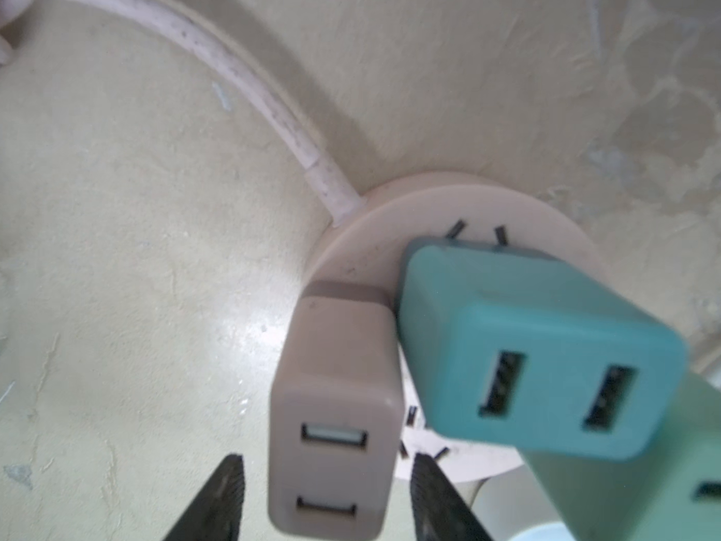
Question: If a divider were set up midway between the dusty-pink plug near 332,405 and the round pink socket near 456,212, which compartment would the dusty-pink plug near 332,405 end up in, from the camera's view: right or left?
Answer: left

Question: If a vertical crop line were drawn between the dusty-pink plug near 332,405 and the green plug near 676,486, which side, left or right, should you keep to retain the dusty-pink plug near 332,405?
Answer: left

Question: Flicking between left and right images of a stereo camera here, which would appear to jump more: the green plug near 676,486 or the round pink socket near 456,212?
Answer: the green plug

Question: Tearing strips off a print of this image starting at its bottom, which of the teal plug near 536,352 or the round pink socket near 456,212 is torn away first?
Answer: the teal plug

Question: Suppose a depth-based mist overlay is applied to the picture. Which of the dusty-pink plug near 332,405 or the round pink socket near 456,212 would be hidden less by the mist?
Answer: the dusty-pink plug

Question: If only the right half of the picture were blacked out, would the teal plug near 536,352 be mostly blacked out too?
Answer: yes

